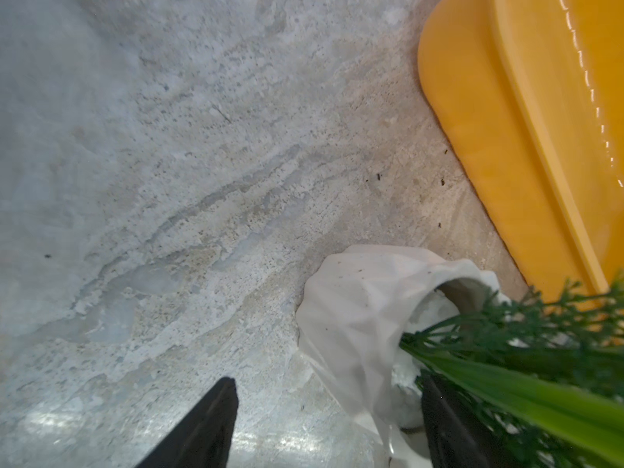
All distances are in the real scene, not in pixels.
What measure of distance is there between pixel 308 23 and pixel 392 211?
12.2 centimetres

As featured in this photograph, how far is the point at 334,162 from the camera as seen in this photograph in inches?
6.55

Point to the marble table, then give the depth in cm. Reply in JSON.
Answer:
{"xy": [124, 182], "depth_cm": 12.7}

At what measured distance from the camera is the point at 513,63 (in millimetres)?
128

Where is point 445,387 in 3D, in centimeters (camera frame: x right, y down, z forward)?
(4.5, 4.8, 8.3)

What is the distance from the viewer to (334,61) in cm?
16.5

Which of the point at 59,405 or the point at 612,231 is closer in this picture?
the point at 59,405

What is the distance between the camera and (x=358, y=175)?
174mm

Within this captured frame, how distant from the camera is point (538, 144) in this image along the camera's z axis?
0.141 metres

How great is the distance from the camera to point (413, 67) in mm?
190

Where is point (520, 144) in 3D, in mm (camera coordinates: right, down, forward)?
(129, -52, 154)

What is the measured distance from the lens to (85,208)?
0.122 metres

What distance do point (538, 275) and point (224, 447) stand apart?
27.4 centimetres

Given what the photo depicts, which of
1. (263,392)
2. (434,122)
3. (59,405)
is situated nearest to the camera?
(59,405)

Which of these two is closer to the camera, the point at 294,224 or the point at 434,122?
the point at 294,224

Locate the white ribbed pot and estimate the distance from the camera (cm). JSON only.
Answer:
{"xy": [363, 308], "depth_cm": 10.4}

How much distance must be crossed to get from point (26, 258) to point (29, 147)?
42 mm

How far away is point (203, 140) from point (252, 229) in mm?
49

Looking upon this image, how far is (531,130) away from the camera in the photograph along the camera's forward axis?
13.9 cm
